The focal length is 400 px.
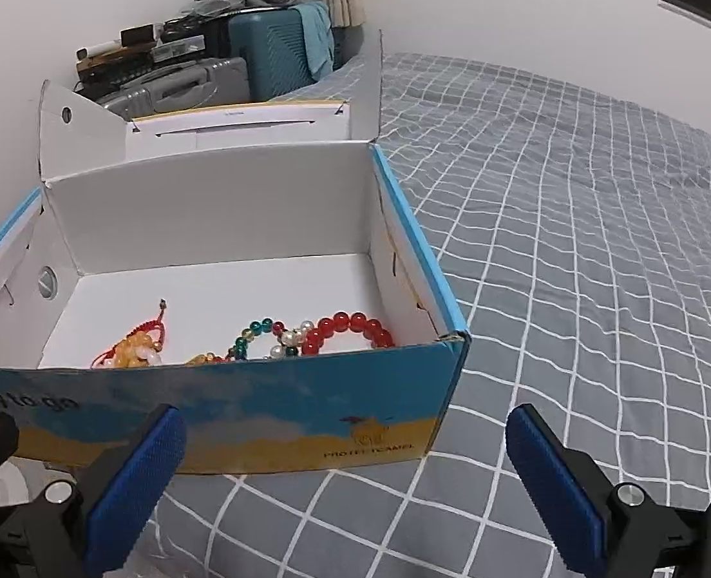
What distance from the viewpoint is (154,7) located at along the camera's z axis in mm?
795

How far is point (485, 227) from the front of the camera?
17.84 inches

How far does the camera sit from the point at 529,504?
20.6cm

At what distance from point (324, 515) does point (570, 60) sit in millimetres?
1294

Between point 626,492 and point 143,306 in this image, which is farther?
point 143,306

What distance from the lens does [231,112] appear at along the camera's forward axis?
0.528 m

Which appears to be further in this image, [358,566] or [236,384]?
[358,566]

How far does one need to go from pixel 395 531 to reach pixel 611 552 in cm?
17.8

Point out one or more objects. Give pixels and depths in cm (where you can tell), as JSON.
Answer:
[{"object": "red bead bracelet", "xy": [353, 328]}, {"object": "grey checked cover", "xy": [630, 267], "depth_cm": 40.0}, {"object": "multicolour bead bracelet", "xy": [256, 335]}]

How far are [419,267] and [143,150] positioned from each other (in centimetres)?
51.0

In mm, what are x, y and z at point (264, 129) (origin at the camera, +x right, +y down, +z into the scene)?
(-132, -235, 541)

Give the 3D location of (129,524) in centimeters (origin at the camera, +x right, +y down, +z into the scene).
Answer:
(-5.0, 5.2, 6.6)

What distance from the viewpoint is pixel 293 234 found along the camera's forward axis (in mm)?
387

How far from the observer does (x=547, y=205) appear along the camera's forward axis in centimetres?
51.5

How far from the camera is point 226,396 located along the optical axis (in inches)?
6.66

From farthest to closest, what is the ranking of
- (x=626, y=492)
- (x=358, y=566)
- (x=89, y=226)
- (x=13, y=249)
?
(x=89, y=226) → (x=13, y=249) → (x=358, y=566) → (x=626, y=492)

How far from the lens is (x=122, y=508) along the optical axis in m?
0.065

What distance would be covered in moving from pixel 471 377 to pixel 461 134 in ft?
2.008
